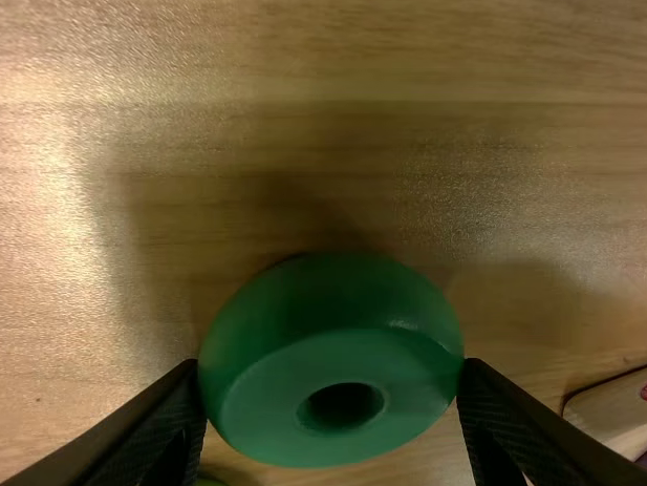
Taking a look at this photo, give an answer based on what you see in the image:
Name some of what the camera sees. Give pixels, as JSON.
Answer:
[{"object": "dark green ring", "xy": [330, 361]}]

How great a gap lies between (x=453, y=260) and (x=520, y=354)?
1.86 inches

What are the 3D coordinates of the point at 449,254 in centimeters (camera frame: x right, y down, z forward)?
(3.1, 0.3, 10.1)

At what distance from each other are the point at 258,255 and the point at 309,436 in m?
0.039

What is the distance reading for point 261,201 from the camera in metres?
0.085

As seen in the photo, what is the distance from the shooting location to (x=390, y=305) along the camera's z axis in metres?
0.076

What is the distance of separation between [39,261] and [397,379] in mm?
75

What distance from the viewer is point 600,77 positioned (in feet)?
0.286

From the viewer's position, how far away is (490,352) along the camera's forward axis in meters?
0.122

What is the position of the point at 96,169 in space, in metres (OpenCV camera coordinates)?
(-0.041, -0.013, 0.075)

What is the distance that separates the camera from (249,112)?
0.249ft

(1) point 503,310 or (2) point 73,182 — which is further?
(1) point 503,310

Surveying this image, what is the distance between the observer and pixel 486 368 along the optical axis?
8.1cm

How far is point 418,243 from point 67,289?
0.077 metres

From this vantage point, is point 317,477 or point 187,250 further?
point 317,477

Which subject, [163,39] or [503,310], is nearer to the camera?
[163,39]

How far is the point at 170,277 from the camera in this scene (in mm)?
88

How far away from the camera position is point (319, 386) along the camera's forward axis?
7.9cm
